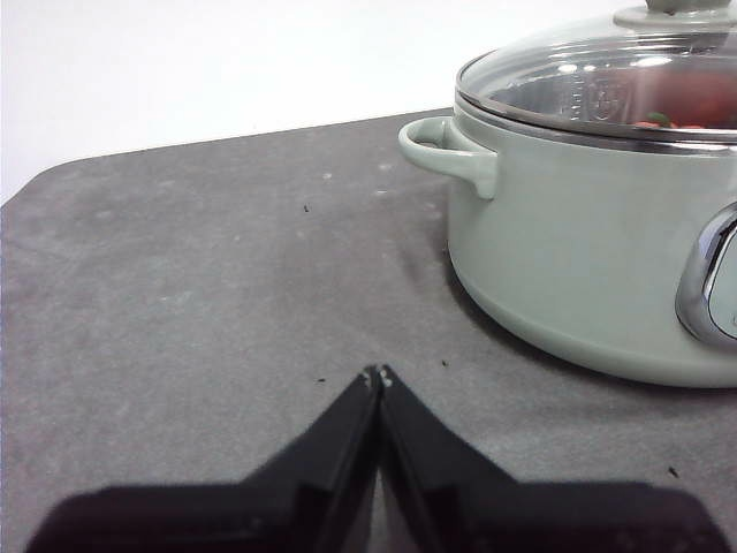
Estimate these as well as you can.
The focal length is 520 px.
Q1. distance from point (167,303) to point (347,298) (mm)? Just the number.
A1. 138

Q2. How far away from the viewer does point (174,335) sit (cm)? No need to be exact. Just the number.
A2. 36

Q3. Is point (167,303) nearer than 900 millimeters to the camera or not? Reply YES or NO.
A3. YES

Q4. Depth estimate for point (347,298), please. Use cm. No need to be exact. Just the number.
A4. 38

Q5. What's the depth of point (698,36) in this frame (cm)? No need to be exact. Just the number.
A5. 25

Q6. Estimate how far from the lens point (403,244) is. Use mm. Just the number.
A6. 439

